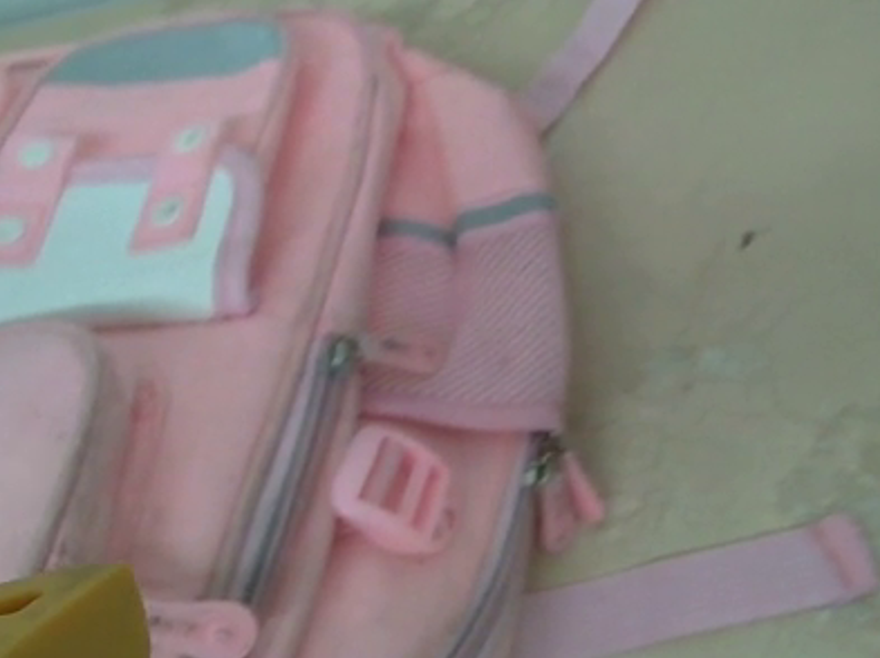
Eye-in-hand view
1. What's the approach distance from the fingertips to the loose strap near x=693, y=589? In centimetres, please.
Approximately 15.2 cm.
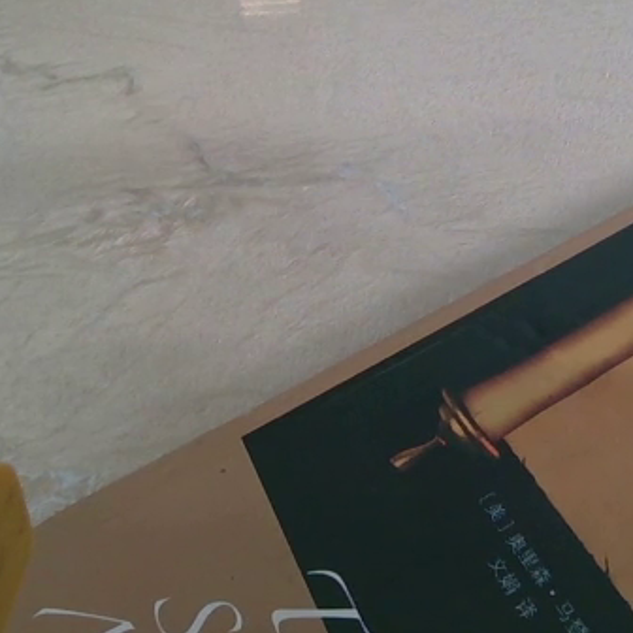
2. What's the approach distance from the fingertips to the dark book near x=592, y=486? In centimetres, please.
Approximately 2.8 cm.
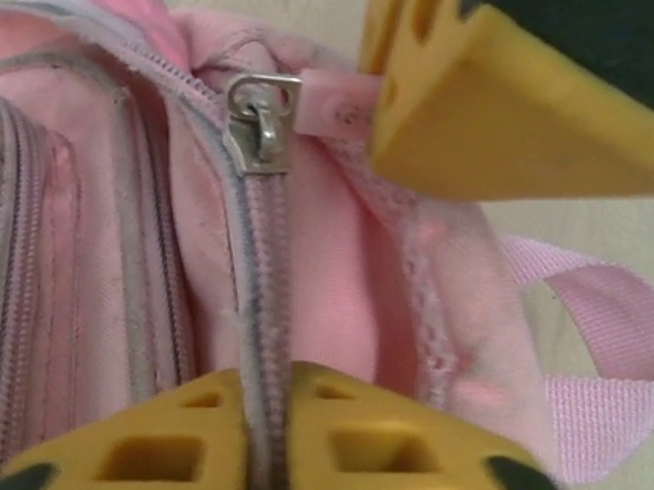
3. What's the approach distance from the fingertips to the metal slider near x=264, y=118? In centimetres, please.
Approximately 1.4 cm.
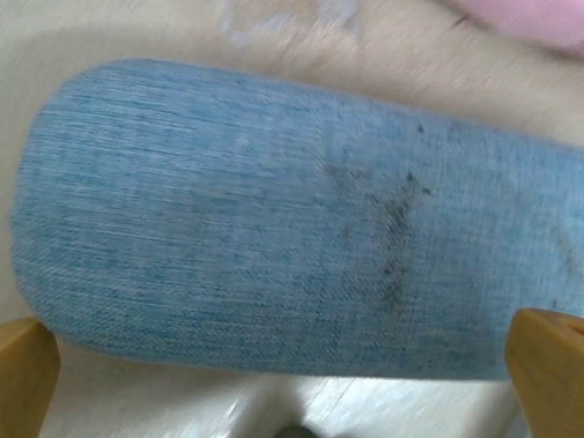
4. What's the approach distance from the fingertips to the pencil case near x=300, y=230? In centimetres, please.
Approximately 0.9 cm.
